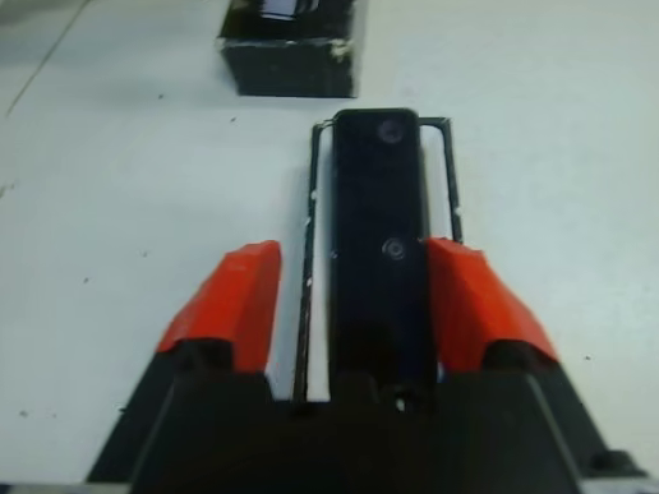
the box at (310, 208) depth (from camera): 4.9 in.
the spot at (528, 295) z-depth: 4.9 in.
the lid at (293, 18) distance from lens: 6.2 in.
proximity winner the spot at (285, 157) vs the spot at (401, 358): The spot at (401, 358).
depth of the spot at (474, 202): 5.6 in.
depth of the spot at (477, 225): 5.5 in.
